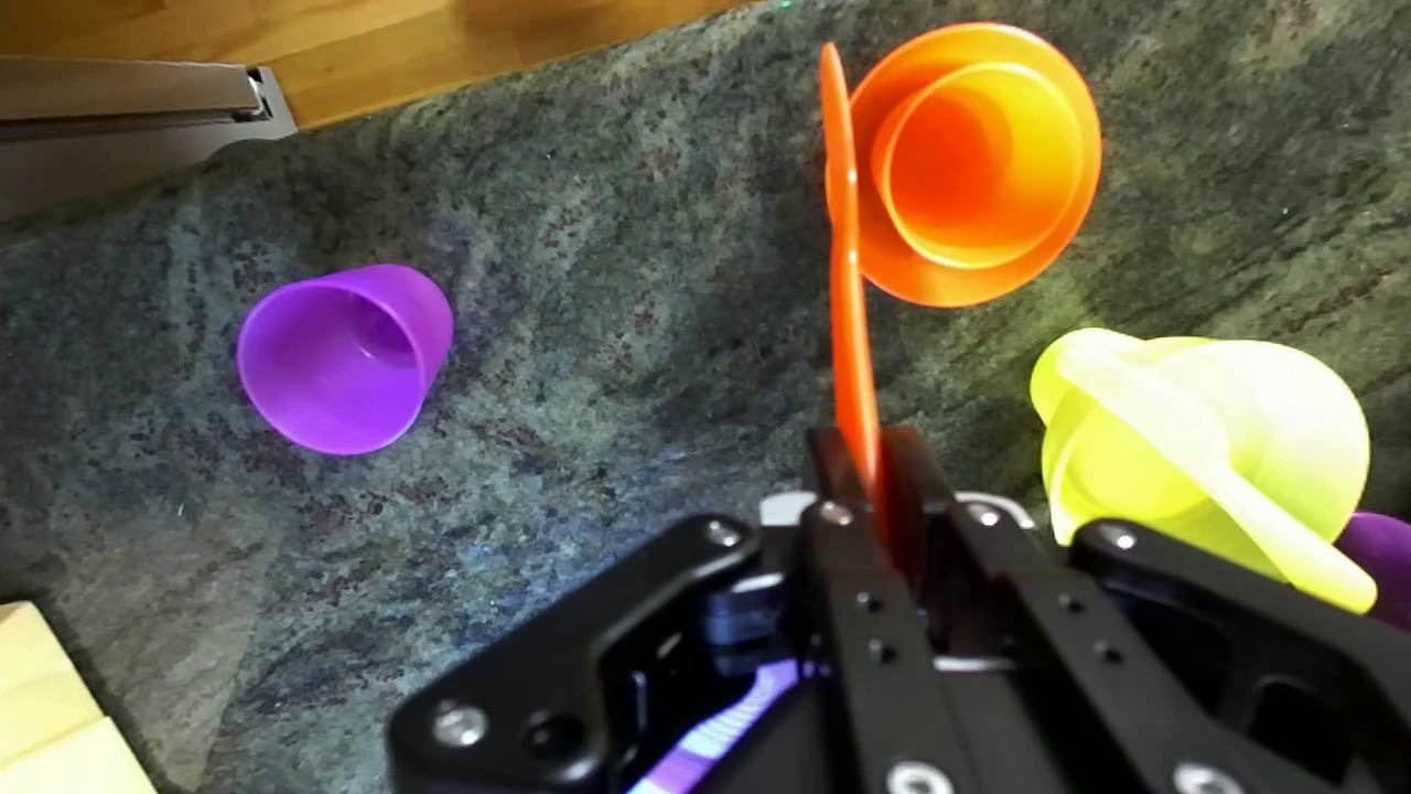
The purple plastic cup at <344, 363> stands 84 millimeters high.
